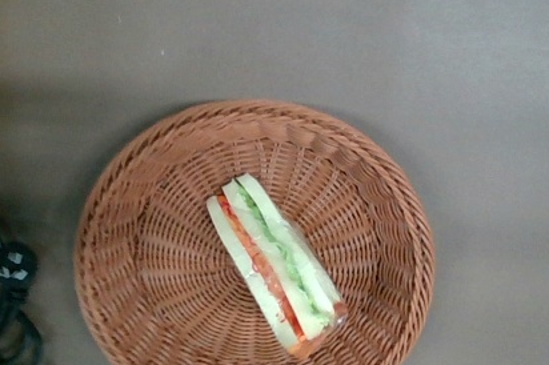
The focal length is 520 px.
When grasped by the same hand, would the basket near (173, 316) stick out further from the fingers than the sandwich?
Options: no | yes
yes

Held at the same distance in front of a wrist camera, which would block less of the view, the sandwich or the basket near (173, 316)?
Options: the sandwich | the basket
the sandwich

